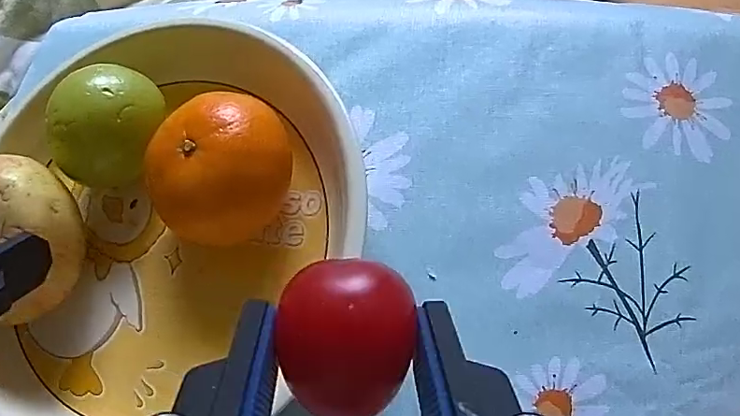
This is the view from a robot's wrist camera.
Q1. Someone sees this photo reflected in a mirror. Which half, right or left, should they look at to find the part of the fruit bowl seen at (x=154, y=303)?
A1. right

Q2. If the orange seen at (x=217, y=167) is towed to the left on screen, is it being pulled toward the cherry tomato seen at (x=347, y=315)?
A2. no

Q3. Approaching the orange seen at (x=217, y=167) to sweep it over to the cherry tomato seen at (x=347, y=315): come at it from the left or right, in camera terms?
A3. left

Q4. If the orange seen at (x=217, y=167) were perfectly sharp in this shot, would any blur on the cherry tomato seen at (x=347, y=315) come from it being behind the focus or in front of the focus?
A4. in front of the focus

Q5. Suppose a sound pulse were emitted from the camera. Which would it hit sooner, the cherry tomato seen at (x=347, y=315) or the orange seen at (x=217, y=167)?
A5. the cherry tomato

